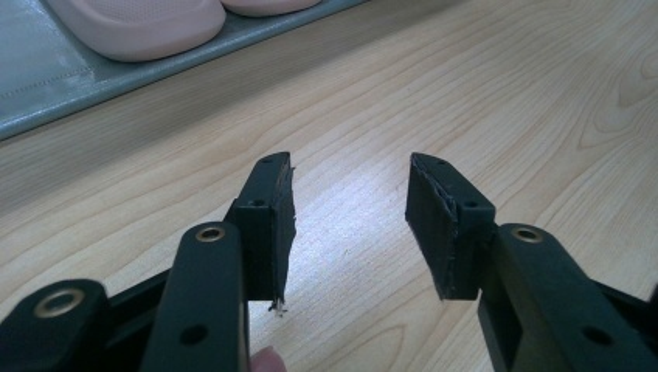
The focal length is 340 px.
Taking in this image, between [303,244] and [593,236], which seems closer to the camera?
[303,244]

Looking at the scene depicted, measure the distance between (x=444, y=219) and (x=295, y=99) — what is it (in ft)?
0.508

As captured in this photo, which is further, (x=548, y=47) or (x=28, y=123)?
(x=548, y=47)

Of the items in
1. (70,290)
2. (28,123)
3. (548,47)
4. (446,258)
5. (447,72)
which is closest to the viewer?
(70,290)

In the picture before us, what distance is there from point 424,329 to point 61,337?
13.8cm

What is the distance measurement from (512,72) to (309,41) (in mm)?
160

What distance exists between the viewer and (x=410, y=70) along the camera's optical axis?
24.6 cm

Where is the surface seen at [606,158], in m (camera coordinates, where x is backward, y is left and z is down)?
(-0.224, -0.186, -0.018)

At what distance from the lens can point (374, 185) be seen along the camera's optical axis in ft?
0.619

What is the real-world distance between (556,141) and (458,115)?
0.069m

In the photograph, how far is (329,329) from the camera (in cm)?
14.6

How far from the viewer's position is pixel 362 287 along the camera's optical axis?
0.158 metres

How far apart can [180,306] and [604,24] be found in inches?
16.93

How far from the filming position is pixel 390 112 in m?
0.221

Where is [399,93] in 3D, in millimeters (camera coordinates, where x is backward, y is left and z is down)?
(-231, -48, -64)

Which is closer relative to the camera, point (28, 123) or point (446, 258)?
point (446, 258)

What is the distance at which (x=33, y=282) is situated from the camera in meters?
0.141

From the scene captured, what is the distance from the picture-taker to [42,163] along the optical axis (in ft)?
0.557

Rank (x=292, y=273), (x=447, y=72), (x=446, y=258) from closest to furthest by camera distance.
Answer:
(x=446, y=258), (x=292, y=273), (x=447, y=72)

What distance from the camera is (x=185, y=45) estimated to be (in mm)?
204

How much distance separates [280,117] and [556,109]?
200 millimetres

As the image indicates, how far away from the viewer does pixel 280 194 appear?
8.9cm

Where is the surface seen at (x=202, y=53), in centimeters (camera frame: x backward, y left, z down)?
(-21.8, 8.2, -8.6)
